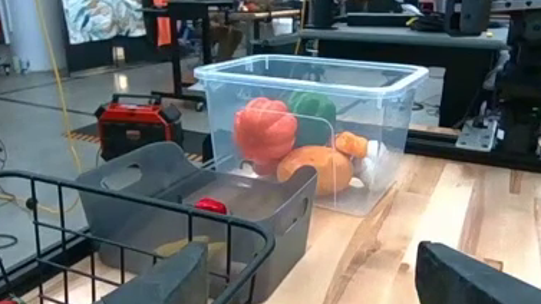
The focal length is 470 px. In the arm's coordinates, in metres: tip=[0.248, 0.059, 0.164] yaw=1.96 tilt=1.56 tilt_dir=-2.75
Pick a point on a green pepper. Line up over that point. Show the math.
Green pepper: pixel (312, 105)
Spot straight below the gripper: below the image
Error right in the image ≈ 0.031 m
Error up in the image ≈ 0.398 m
Image right, in the arm's axes = (cos(yaw), sin(yaw)) = (cos(1.96), sin(1.96)) = (-0.379, 0.925)
Image up, in the arm's axes = (-sin(yaw), cos(yaw)) = (-0.925, -0.379)
Move = error right · image right + error up · image up = 0.031 · (-0.379, 0.925) + 0.398 · (-0.925, -0.379) = (-0.380, -0.122) m
Target = tip + move = (0.248, 0.059) + (-0.380, -0.122) = (-0.132, -0.063) m
Distance to move = √((-0.380)² + (-0.122)²) = 0.399 m
Lined up to begin with (within 0.02 m)? 0.399 ≥ 0.02, so no
